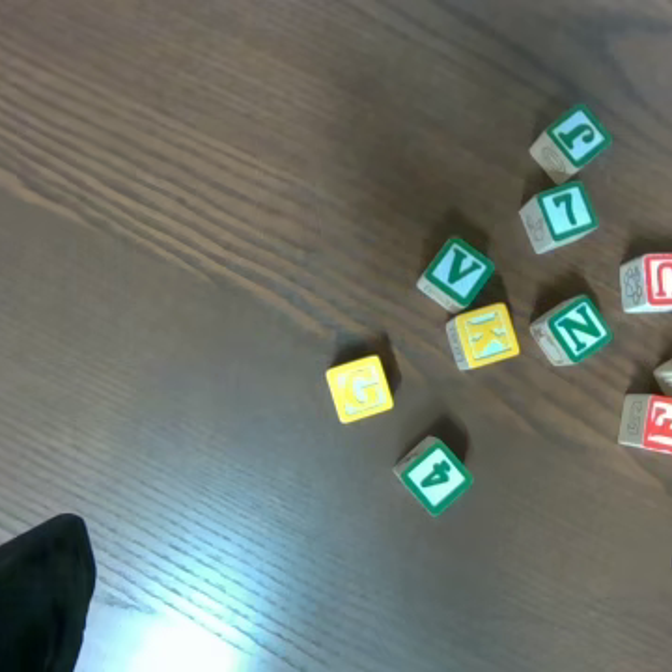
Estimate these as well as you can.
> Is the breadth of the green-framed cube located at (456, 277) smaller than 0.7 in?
no
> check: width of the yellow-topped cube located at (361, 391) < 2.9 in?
yes
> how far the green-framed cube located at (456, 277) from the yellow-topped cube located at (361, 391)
around 3.2 in
